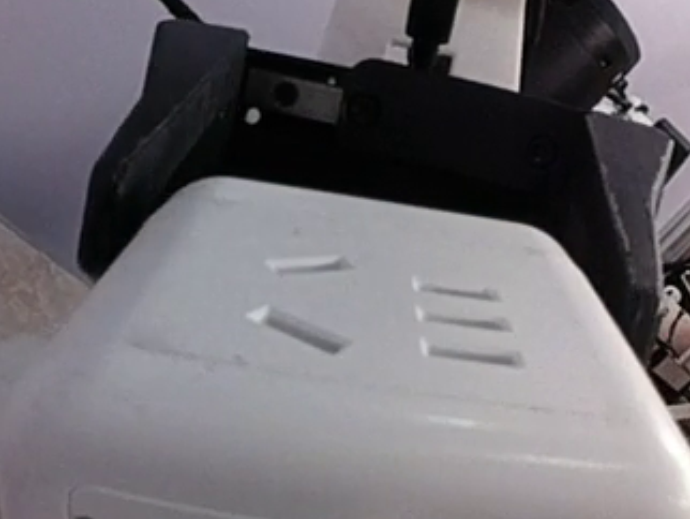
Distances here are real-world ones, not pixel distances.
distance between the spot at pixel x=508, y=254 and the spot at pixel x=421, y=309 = 0.020 meters
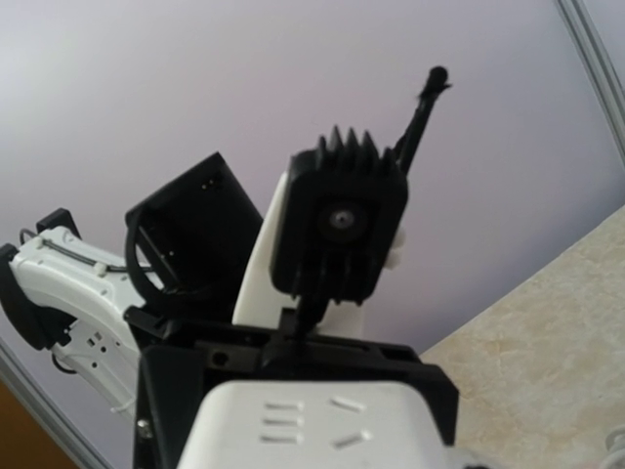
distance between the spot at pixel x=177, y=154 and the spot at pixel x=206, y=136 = 0.048 meters
